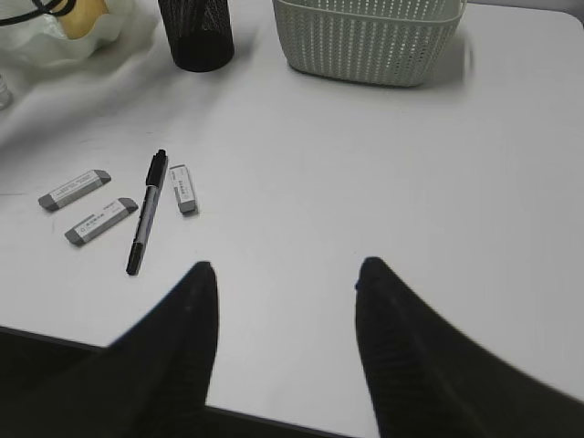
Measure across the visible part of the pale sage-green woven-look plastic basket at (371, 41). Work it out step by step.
Actual span ~ 16.9 cm
Edge pixels: (281, 43), (446, 43)
Span in the image = 446 - 281 = 165 px
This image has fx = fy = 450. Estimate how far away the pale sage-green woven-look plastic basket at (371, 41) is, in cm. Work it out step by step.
Depth = focal length * actual span / span in the image = 450 * 16.9 / 165 = 46.1 cm
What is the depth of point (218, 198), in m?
0.401
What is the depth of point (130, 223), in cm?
38.7
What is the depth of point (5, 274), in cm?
35.9
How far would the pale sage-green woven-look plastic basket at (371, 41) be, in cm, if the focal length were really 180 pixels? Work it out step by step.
Depth = focal length * actual span / span in the image = 180 * 16.9 / 165 = 18.4 cm
